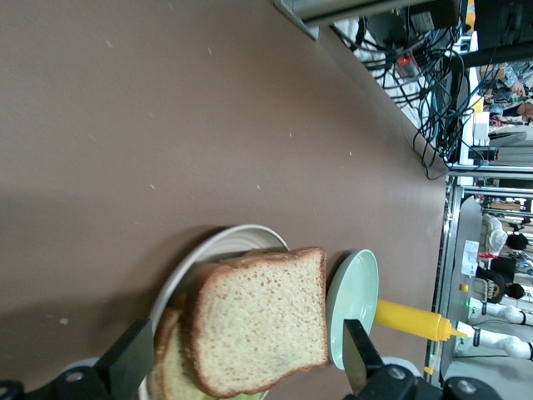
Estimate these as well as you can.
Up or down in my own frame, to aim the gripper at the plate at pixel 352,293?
down
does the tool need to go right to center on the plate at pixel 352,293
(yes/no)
yes
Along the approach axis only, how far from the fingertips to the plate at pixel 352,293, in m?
~0.391 m
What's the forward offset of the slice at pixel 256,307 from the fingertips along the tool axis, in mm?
~102 mm
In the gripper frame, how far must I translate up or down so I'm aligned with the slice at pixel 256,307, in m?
0.034 m down
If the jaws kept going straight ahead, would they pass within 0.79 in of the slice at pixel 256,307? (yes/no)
no
